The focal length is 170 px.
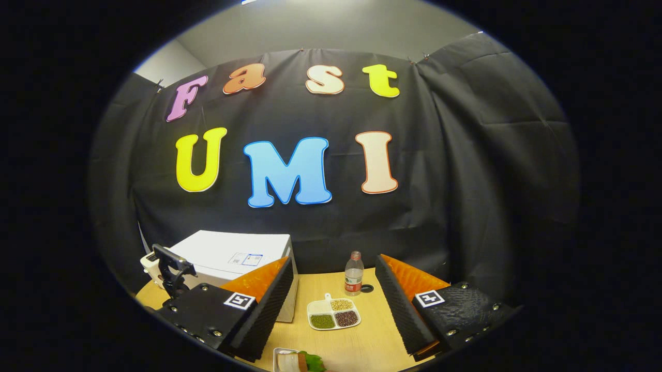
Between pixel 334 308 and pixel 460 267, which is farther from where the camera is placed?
pixel 460 267

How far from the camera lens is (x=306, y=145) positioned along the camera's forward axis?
61.5cm

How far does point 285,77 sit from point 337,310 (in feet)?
3.504

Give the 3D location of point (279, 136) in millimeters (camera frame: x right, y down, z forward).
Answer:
(-208, -237, 597)

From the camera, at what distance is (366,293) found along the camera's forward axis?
1.553 ft

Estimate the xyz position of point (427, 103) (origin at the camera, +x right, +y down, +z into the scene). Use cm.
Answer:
(50.1, -51.3, 64.8)

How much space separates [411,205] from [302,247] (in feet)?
1.681

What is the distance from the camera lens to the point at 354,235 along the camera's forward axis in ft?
2.145

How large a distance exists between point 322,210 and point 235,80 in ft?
2.733

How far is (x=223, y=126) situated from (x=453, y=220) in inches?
45.33

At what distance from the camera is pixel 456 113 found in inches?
21.40

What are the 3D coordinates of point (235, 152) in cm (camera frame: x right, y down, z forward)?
(-39.2, -17.3, 57.1)

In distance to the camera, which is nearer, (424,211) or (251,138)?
(251,138)

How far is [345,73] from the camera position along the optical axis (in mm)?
619

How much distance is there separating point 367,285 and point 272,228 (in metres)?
0.451

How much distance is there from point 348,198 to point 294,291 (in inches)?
17.67

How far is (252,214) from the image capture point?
597 mm

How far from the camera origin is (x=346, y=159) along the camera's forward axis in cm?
64.3

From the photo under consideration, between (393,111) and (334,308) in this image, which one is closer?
(334,308)

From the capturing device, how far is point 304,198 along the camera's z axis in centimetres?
62.4

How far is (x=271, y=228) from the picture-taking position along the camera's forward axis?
0.610 metres
